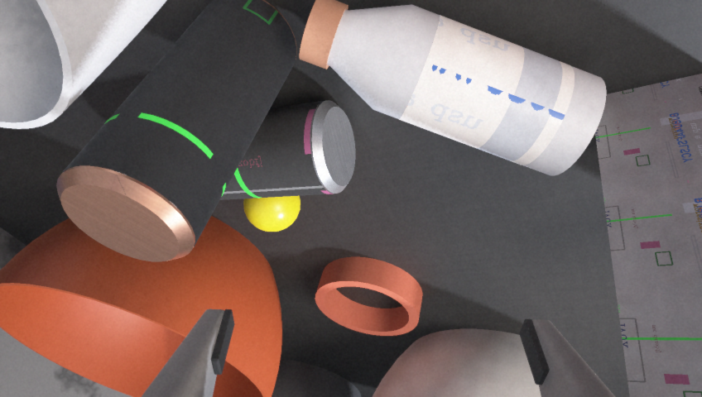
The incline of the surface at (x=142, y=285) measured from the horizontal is 85°.
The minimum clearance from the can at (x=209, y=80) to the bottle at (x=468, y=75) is 1.3 centimeters.
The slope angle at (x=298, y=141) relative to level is 51°.
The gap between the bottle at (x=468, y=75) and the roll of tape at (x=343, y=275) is 17.6 centimeters.
